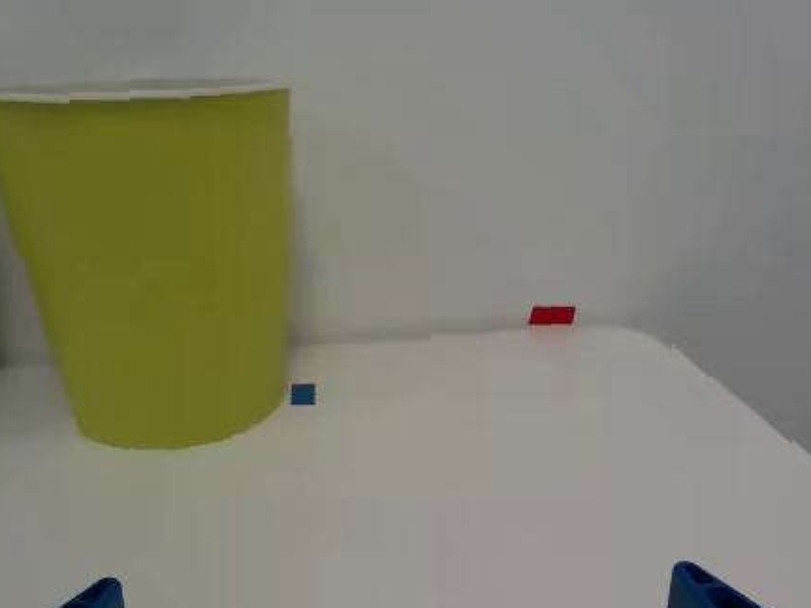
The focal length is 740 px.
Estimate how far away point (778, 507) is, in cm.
44.1
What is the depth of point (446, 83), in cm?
60.1
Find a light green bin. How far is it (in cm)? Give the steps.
Position in the image: (151, 270)
Endpoints: (26, 271), (292, 263)
Size in the image = √((292 - 26)² + (271 - 263)²) = 266 px
Real size ≈ 17.3 cm
Distance from the camera = focal length · real size / size in the image = 740 · 17.3 / 266 = 48.1 cm
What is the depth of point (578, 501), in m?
0.45
